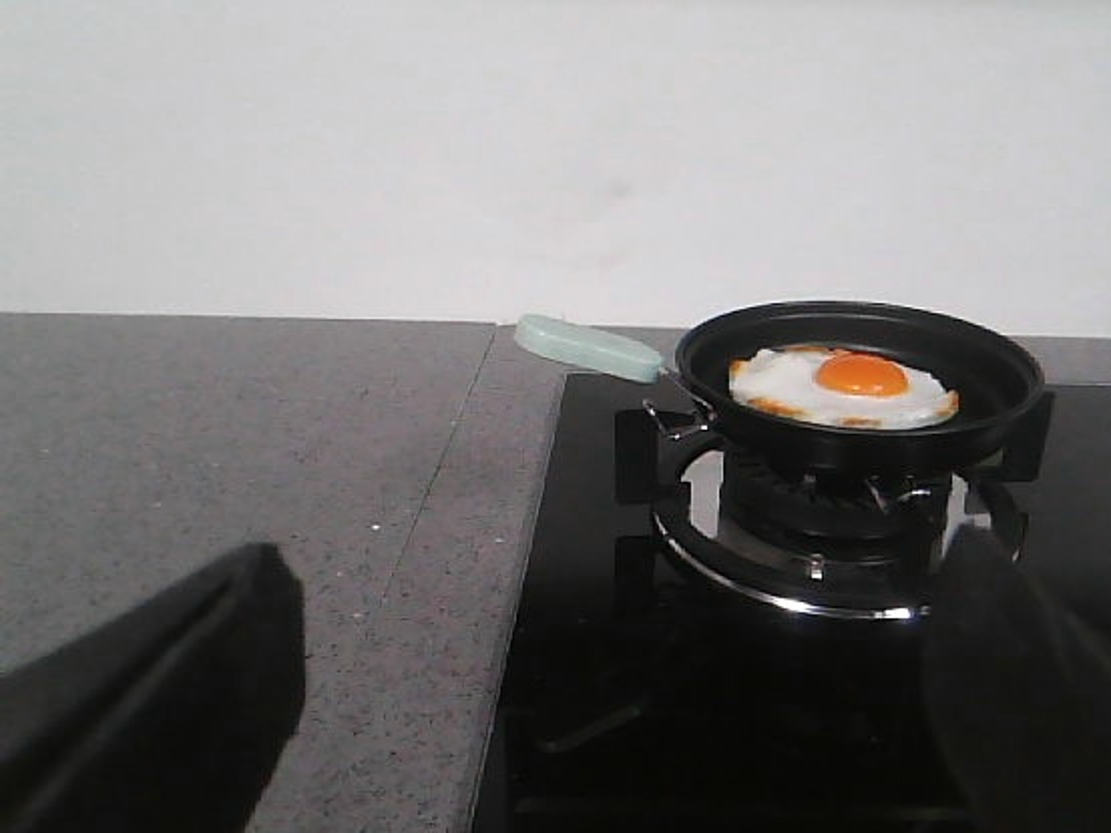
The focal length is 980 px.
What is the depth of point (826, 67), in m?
0.66
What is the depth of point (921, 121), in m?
0.67
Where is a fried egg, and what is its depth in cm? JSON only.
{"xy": [824, 386], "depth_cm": 46.8}
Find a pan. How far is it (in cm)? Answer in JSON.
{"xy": [997, 378], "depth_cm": 47.2}
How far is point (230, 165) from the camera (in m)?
0.69
